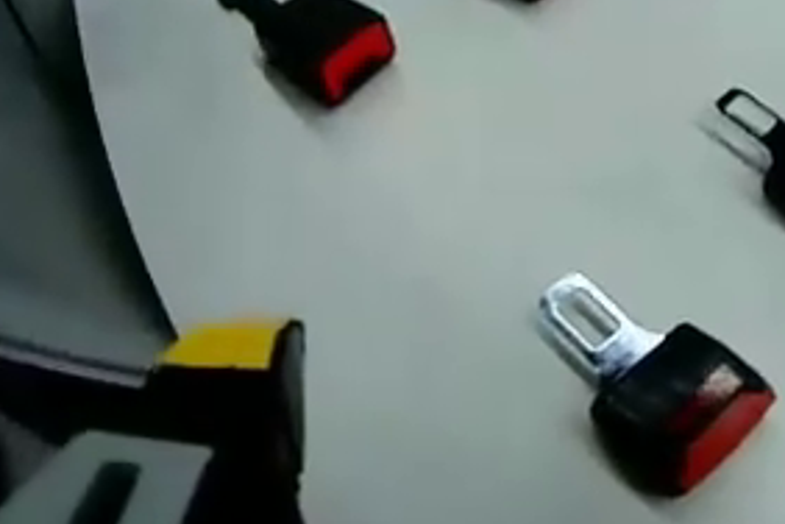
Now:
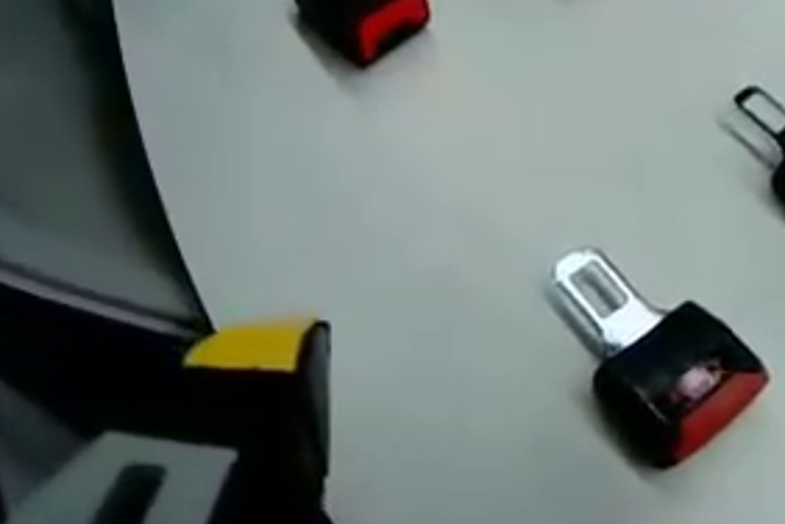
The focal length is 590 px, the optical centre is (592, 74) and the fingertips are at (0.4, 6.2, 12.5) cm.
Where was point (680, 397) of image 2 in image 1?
[682, 422]
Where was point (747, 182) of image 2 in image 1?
[737, 188]
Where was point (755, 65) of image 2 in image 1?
[735, 66]
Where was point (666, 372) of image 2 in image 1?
[665, 398]
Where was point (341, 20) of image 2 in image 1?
[305, 61]
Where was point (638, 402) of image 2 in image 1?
[639, 431]
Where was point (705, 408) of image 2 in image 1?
[710, 432]
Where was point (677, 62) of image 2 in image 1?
[652, 70]
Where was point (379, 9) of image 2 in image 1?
[343, 46]
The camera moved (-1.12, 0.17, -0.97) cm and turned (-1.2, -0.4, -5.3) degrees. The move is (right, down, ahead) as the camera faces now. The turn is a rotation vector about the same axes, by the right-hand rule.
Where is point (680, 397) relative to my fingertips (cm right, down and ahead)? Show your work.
In image 1: (682, 422)
Lens distortion: too large to triangulate
Depth ≈ 17.1 cm
Right of the camera ≈ 2.9 cm
Down from the camera ≈ 10.6 cm
From the fingertips = (right, down, depth) − fingertips = (2.9, 10.6, 17.1) − (0.4, 6.2, 12.5) = (2.5, 4.4, 4.6) cm
Between the fingers? no
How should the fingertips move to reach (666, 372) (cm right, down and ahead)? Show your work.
In image 1: (665, 398)
Lens distortion: too large to triangulate
Depth ≈ 17.8 cm
Right of the camera ≈ 2.5 cm
Down from the camera ≈ 9.9 cm
From the fingertips = (right, down, depth) − fingertips = (2.5, 9.9, 17.8) − (0.4, 6.2, 12.5) = (2.1, 3.7, 5.3) cm
Between the fingers? no
